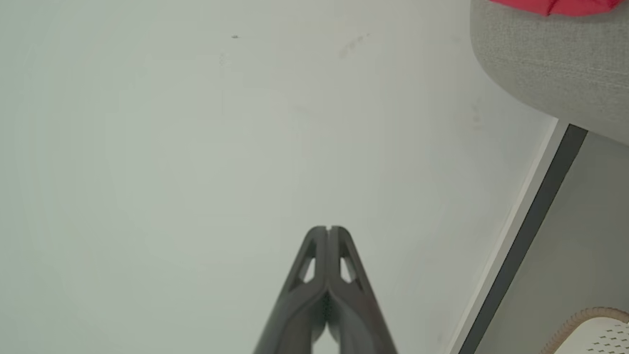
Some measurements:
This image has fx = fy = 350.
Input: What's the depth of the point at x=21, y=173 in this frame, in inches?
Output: Looks like 22.4 inches.
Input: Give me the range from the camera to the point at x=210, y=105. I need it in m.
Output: 0.548 metres, roughly.
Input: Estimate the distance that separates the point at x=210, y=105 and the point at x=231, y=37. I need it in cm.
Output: I get 10.2 centimetres.
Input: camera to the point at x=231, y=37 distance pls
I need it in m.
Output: 0.516 metres or so.
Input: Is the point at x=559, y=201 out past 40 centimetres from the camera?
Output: Yes
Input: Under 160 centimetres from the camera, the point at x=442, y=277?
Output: Yes
